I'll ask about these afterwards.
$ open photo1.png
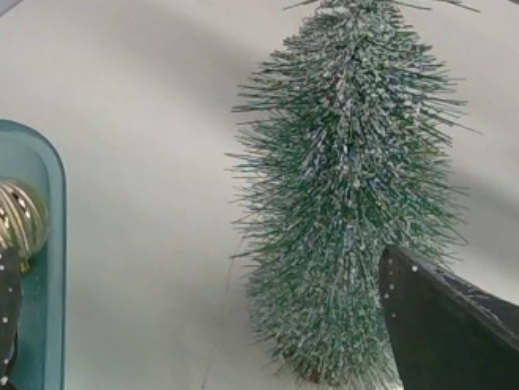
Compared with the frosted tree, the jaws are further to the left in the image.
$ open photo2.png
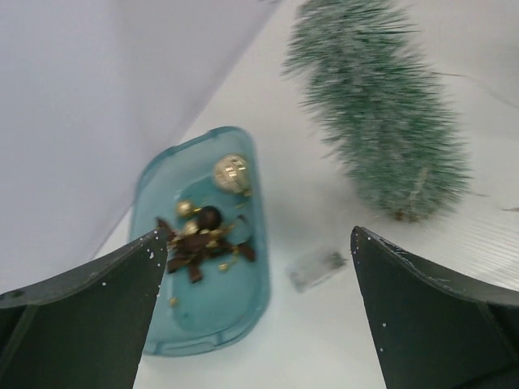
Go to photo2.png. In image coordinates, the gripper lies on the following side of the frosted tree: left.
